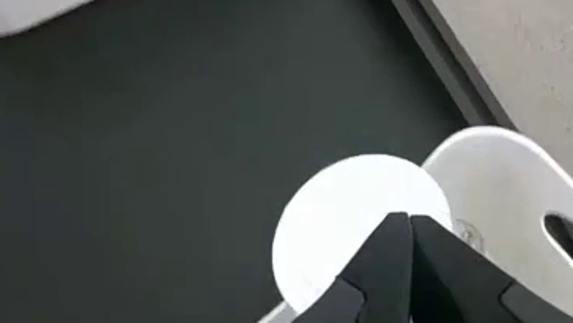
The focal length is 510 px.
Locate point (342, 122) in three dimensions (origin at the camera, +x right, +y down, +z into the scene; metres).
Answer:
(0.028, -0.019, 0.248)

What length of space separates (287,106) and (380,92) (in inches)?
1.85

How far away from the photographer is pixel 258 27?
0.269 meters

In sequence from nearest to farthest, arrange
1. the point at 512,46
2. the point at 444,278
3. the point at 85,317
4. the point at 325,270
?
the point at 444,278 → the point at 325,270 → the point at 85,317 → the point at 512,46

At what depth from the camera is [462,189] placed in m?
0.169

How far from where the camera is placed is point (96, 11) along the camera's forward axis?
0.275 meters

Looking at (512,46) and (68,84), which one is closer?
(68,84)

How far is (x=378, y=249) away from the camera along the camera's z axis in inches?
3.28

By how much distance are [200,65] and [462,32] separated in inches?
43.33

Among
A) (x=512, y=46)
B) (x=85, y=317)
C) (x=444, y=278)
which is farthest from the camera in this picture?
(x=512, y=46)

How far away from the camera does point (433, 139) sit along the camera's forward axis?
0.793 ft

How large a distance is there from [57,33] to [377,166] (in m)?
0.211

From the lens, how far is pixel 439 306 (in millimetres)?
75

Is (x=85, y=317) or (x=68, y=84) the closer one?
(x=85, y=317)

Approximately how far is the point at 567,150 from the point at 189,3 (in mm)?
1083

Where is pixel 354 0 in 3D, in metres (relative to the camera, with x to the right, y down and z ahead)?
(0.037, -0.087, 0.271)

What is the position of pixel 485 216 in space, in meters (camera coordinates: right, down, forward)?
(0.071, 0.020, 0.175)

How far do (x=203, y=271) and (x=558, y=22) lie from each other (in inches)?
50.83

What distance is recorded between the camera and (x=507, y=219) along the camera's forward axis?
0.171 meters

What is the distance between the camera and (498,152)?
0.156 meters

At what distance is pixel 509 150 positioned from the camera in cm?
15.4

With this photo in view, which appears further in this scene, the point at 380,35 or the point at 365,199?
the point at 380,35

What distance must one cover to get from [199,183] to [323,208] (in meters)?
0.131
